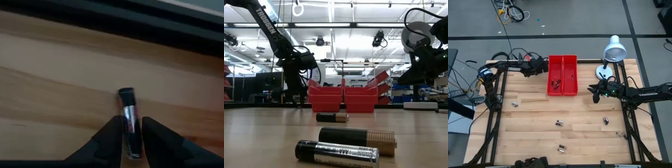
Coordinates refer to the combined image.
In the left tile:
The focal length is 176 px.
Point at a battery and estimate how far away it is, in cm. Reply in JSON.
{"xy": [129, 115], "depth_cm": 10.7}
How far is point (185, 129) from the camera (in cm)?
11.8
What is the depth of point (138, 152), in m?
0.104
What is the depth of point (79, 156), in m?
0.059
